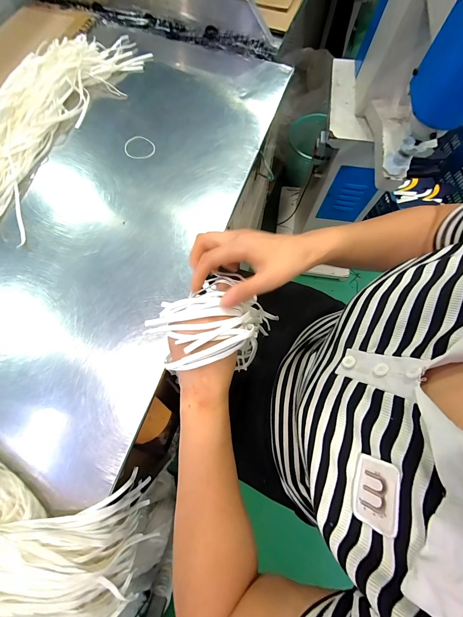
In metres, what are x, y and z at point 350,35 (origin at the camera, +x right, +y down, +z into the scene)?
(0.593, -1.369, 1.309)

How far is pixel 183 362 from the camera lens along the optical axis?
0.293m

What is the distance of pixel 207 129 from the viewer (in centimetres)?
52.0

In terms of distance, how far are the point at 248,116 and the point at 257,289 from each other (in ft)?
1.529

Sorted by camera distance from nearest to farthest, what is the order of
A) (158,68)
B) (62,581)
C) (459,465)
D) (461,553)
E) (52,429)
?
(461,553)
(459,465)
(62,581)
(52,429)
(158,68)

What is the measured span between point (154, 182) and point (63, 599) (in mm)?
586

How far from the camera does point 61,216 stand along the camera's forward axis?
47.0 cm

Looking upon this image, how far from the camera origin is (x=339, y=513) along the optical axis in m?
0.196

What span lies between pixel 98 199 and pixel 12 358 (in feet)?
0.966

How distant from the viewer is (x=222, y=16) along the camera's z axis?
0.535 m

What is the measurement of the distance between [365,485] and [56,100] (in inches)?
29.89

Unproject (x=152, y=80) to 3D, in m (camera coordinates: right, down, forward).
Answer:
(-0.168, -0.486, 0.553)

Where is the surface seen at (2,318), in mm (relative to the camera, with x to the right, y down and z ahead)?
(-367, 15, 425)

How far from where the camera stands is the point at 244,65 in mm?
579

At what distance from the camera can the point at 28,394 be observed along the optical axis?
39.5 centimetres

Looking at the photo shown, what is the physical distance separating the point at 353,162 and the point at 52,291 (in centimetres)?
77.4

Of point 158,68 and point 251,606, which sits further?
point 158,68

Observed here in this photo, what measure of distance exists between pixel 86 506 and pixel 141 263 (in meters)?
0.345

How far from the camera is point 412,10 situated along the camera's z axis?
48.6 centimetres

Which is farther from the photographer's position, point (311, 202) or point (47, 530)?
point (311, 202)

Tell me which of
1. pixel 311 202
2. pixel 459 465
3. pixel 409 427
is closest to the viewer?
pixel 459 465

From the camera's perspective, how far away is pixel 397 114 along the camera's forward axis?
625 millimetres

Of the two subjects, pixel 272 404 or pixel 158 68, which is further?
pixel 158 68
